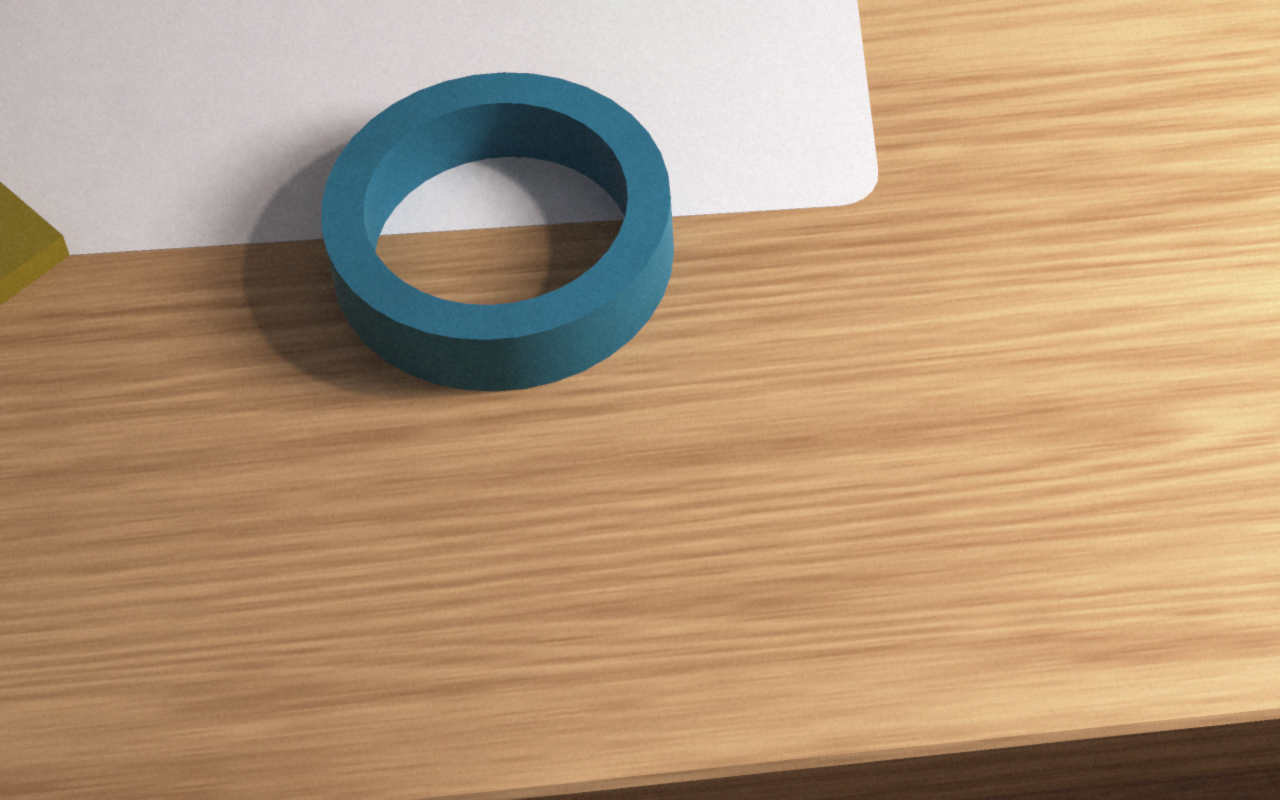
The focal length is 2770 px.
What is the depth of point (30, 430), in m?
0.784
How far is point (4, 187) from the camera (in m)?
0.827
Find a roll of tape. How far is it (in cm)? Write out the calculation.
Location: (519, 328)
Endpoints: (326, 246), (671, 216)
Span in pixels = √((671 − 326)² + (246 − 216)²) = 346 px
Physical span ≈ 9.9 cm
Distance = focal length × physical span / span in pixels = 2770 × 9.9 / 346 = 79.3 cm
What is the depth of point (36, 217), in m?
0.819
